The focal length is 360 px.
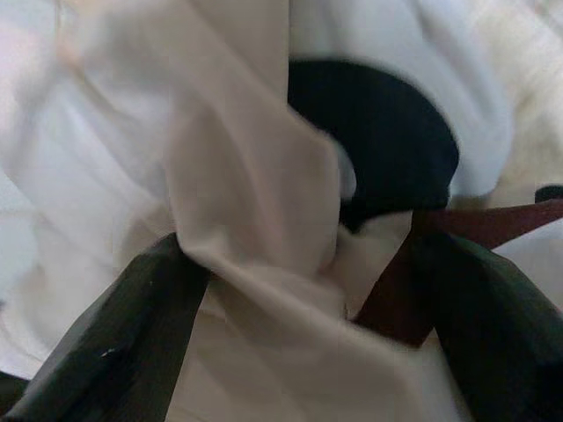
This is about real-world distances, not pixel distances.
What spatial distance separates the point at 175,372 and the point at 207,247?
1.12 inches

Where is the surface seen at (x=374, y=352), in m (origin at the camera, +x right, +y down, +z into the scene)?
(0.019, 0.030, 0.075)

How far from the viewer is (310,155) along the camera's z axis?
0.088 m

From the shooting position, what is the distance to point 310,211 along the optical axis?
9.4 cm

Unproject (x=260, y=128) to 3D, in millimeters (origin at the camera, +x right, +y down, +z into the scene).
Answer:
(-5, -20, 84)

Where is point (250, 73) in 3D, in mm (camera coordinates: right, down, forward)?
(-8, -32, 82)

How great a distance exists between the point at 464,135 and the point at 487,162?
0.013 m

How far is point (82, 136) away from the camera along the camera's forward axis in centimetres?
9.9

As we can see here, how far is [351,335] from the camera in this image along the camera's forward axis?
0.074 m

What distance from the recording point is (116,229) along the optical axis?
104 mm

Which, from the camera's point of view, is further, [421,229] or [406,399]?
[421,229]

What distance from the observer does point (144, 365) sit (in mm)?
65

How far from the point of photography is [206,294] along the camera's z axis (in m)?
0.093

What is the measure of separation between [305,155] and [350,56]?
0.030 meters

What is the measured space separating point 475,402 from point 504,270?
2.7 centimetres

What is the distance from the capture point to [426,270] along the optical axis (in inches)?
3.60

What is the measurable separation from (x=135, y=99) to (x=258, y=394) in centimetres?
8.3

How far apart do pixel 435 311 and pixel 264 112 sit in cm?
6.3

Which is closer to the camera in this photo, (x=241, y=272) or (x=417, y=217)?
(x=241, y=272)

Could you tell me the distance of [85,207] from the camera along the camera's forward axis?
104 millimetres

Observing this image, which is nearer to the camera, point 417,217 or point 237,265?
point 237,265
